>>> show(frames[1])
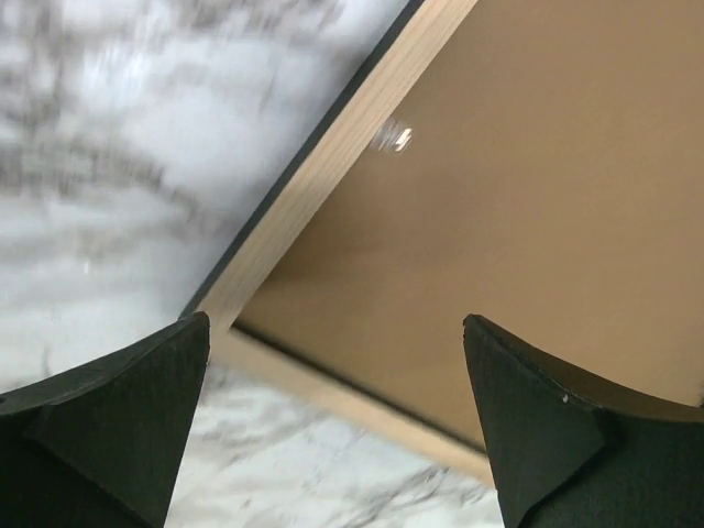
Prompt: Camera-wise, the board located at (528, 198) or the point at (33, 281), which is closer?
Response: The point at (33, 281)

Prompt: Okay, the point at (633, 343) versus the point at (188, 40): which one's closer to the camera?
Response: The point at (188, 40)

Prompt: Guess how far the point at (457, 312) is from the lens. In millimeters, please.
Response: Around 214 millimetres

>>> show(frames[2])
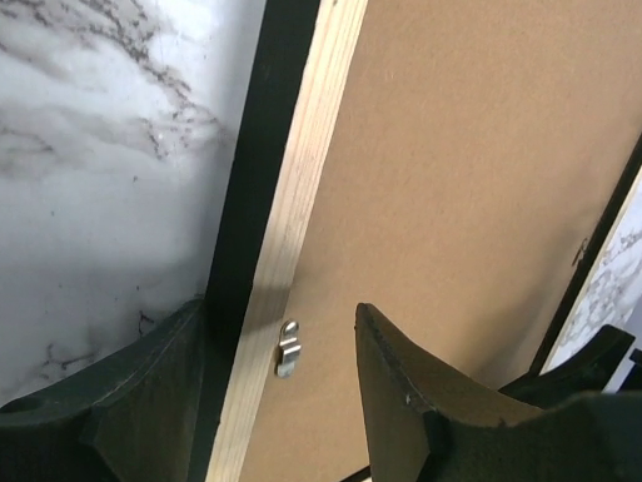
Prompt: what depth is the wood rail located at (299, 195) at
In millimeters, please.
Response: Around 141 millimetres

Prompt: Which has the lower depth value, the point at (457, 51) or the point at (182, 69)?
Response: The point at (182, 69)

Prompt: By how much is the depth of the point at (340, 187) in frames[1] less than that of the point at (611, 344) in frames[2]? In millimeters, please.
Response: 140 millimetres

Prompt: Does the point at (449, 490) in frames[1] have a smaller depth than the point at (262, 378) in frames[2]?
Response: No

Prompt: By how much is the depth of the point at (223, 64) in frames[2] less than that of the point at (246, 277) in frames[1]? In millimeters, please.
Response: 53 millimetres

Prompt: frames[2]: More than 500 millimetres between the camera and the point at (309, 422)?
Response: No

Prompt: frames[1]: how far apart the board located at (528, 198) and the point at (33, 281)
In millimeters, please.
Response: Around 211 millimetres

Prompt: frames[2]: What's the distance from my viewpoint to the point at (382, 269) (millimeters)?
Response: Around 199 millimetres

